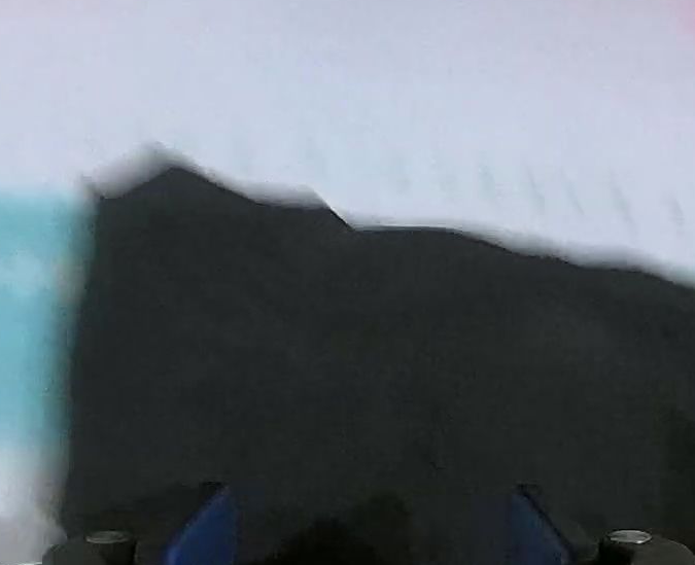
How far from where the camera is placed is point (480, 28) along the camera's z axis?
0.400m

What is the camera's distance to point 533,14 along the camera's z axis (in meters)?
0.420

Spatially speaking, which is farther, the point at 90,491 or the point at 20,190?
the point at 20,190

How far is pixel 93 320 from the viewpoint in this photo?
24.4 cm

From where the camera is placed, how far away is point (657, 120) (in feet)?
1.215

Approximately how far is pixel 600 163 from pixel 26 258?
0.250 metres

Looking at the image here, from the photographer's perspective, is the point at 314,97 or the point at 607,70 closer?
the point at 314,97

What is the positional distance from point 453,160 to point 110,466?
0.633 ft

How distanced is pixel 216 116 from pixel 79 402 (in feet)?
0.486

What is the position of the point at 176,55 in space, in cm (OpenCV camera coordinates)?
(-8.1, -10.9, 34.9)

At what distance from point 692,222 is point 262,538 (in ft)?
0.794

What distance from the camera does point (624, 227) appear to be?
1.029 feet

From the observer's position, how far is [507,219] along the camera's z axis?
30.6 cm

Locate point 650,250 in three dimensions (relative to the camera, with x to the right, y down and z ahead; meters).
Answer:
(0.127, -0.014, 0.306)

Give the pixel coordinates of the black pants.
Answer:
(481, 361)

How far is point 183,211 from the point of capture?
27.6cm

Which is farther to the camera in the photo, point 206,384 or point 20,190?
point 20,190

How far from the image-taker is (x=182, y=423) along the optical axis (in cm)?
22.0
